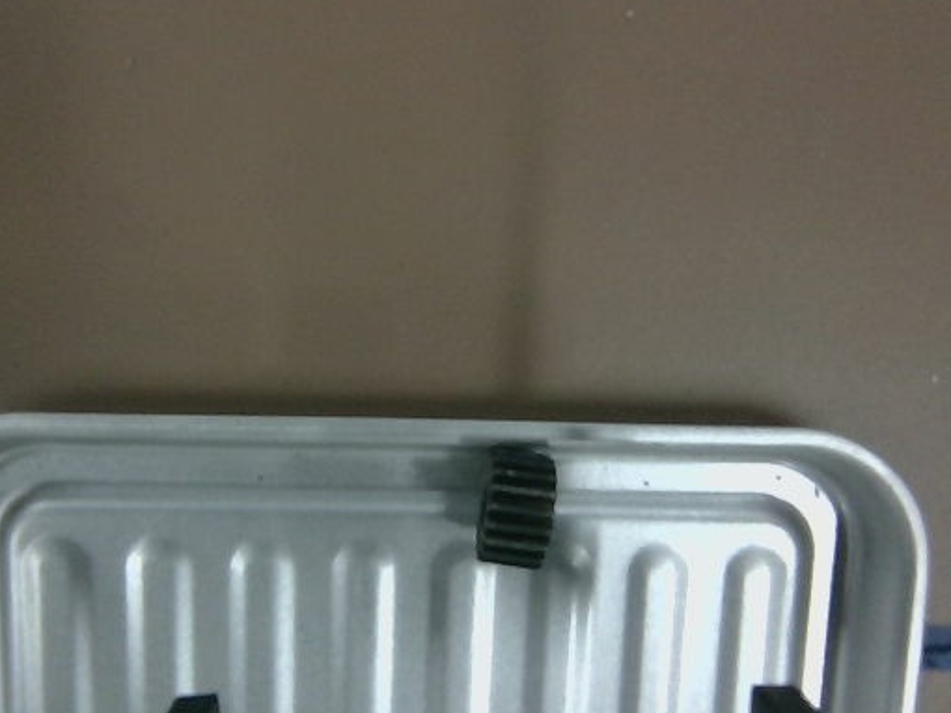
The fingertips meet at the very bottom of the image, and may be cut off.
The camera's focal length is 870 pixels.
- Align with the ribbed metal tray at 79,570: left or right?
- Hmm, left.
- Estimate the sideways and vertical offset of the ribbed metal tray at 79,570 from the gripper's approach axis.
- You'd move 79 mm to the left and 22 mm up.
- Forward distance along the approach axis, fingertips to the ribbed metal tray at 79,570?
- Something like 15 mm.
